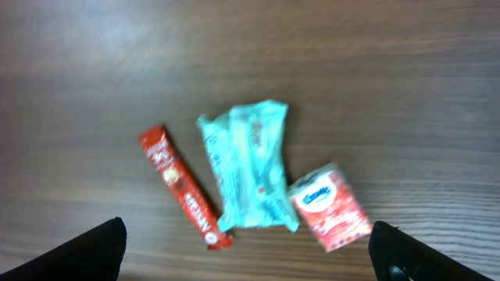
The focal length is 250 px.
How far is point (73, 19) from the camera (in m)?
0.247
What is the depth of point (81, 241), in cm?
7.2
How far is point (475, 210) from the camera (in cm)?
24.7
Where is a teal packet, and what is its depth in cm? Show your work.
Position in the image: (244, 133)
Opposite edges: (241, 105), (253, 226)
Size in the image = √((253 − 241)² + (226 − 105)²) = 122 px
Actual size ≈ 11.8 cm
Depth = focal length × actual size ÷ size in the image = 250 × 11.8 ÷ 122 = 24.2 cm
